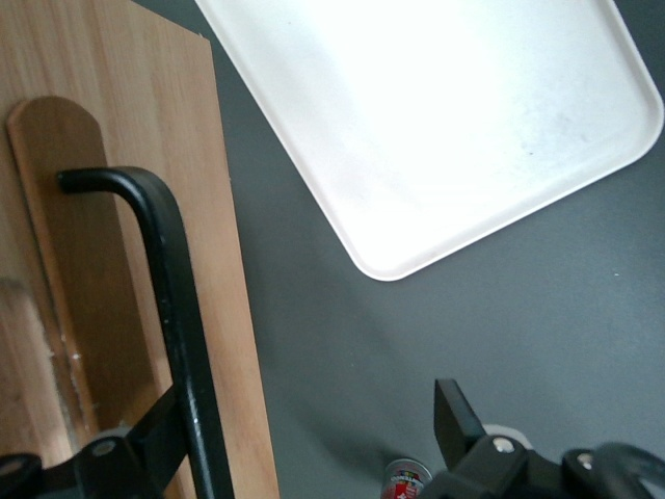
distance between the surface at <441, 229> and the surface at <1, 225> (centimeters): 31.7
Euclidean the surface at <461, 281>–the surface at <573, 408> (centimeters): 16.3
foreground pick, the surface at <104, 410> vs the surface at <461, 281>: surface at <104, 410>
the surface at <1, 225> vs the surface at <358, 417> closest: surface at <1, 225>
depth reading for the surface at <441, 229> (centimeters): 36.5
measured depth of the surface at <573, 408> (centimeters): 37.9
